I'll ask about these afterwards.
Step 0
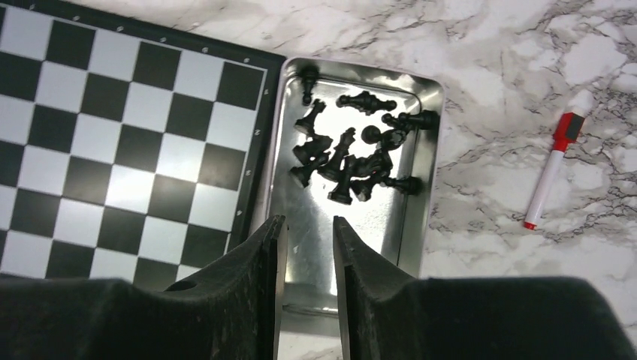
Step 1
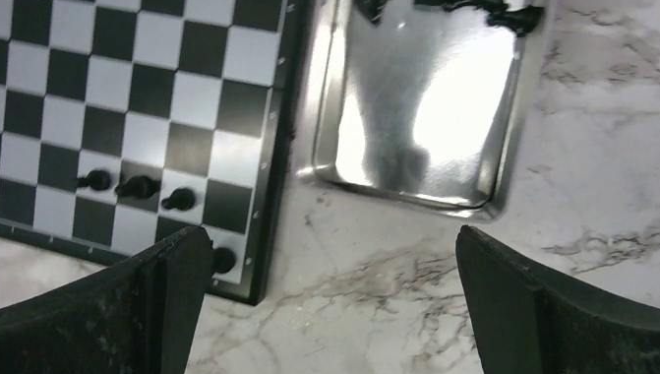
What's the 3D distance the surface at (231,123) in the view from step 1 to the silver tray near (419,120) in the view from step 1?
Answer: 11.7 centimeters
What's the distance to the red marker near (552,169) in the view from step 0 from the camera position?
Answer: 27.6 centimeters
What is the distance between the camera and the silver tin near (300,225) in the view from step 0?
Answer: 26.8 centimeters
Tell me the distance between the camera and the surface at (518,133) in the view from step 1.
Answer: 24.7 centimeters
